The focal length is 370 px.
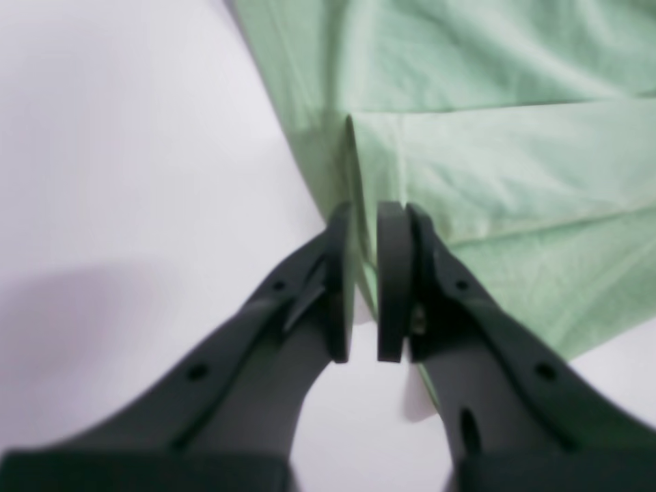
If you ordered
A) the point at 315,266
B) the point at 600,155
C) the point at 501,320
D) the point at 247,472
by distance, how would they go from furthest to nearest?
1. the point at 600,155
2. the point at 315,266
3. the point at 501,320
4. the point at 247,472

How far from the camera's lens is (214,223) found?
20.5cm

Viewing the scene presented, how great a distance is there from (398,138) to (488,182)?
0.050 meters

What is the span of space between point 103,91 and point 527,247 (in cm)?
23.9

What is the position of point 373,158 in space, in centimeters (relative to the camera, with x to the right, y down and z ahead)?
(2.3, -4.3, 18.2)

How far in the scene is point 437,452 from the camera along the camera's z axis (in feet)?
0.687

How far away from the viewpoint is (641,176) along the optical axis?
190 mm

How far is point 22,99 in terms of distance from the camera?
205 millimetres

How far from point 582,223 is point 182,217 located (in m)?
0.222

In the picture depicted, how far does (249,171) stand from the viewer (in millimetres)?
203

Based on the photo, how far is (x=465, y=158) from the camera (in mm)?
179

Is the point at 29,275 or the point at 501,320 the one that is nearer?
the point at 501,320

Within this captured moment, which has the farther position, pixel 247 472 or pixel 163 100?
pixel 163 100

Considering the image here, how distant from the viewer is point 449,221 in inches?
6.88

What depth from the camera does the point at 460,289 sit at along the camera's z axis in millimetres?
83

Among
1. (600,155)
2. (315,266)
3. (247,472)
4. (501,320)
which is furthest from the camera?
(600,155)

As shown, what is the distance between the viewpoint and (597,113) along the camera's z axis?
194mm

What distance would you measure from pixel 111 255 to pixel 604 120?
28.0 centimetres

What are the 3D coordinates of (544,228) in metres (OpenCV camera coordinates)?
(0.122, -0.010, 0.196)

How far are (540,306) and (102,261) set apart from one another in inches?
9.48

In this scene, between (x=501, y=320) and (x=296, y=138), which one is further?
(x=296, y=138)

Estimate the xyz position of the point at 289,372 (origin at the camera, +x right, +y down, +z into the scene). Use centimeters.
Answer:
(-0.8, 2.8, 8.4)

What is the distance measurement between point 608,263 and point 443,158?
4.84 inches
